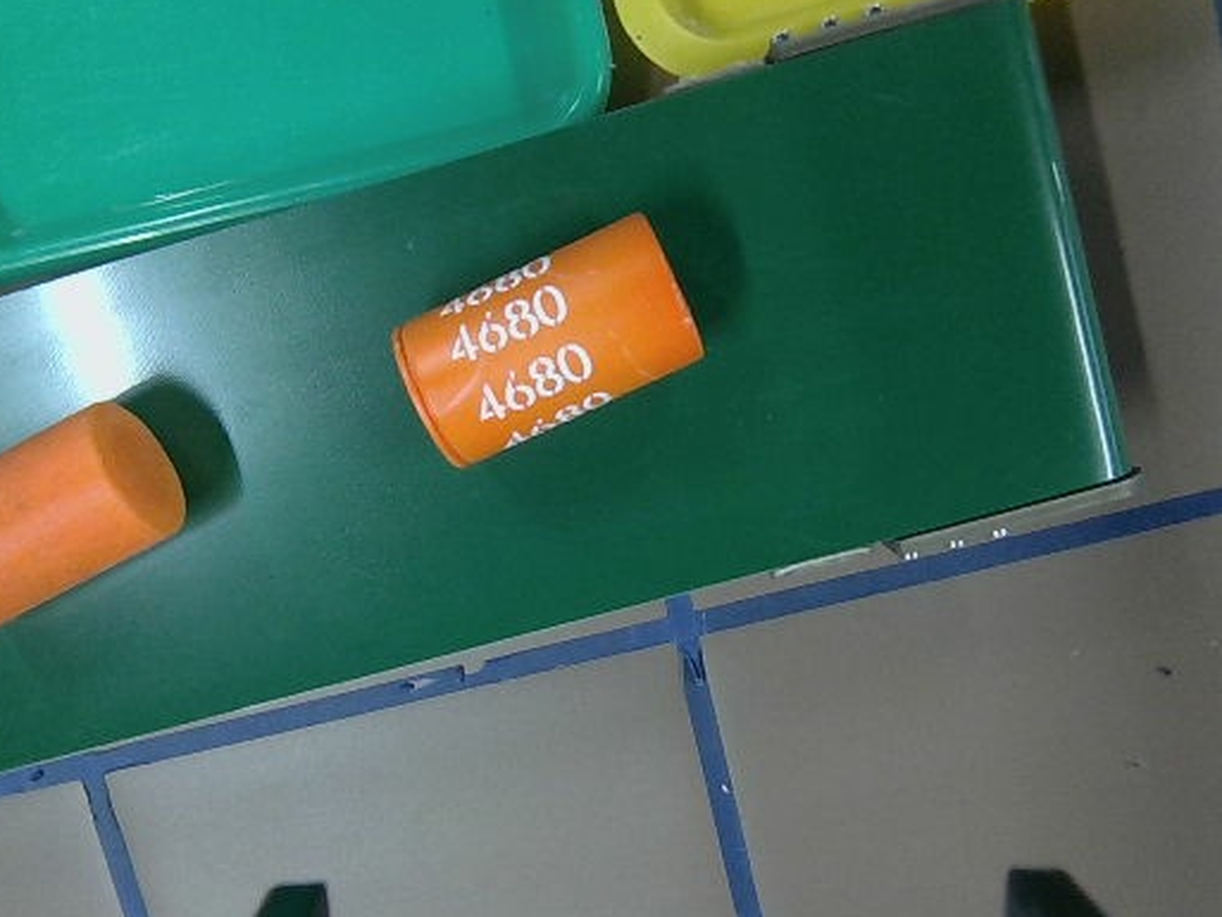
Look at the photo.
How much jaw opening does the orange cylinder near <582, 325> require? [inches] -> around 1.7 inches
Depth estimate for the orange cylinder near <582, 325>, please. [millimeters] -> around 304 millimeters
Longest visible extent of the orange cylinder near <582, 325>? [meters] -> around 0.080 meters
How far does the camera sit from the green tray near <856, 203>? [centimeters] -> around 33.4 centimeters
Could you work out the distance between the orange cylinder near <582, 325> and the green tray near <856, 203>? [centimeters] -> around 9.7 centimeters
